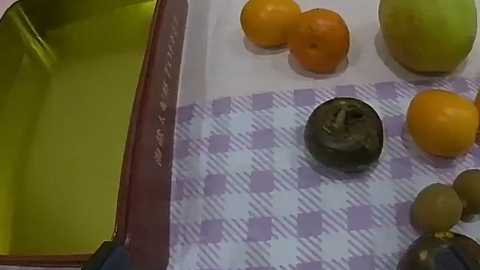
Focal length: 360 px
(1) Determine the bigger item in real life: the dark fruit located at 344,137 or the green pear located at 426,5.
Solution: green pear
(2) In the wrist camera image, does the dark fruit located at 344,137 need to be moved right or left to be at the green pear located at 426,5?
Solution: right
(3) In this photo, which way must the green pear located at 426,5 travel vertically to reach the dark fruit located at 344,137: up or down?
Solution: down
